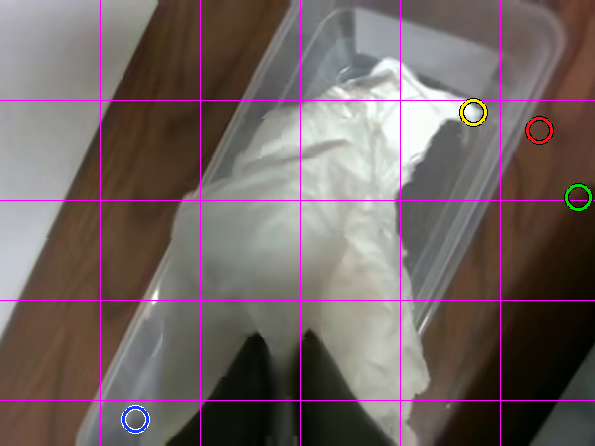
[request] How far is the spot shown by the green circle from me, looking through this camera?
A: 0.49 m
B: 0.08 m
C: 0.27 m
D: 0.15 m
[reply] C: 0.27 m
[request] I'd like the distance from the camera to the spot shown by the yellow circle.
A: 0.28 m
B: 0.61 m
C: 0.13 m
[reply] A: 0.28 m
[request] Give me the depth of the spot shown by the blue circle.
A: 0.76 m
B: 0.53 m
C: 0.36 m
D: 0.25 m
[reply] D: 0.25 m
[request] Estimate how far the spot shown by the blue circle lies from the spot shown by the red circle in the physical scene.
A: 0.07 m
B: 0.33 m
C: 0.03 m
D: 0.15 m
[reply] B: 0.33 m
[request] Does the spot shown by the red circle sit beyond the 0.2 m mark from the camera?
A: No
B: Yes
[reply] B: Yes
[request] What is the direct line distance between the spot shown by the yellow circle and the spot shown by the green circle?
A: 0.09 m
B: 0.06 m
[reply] A: 0.09 m
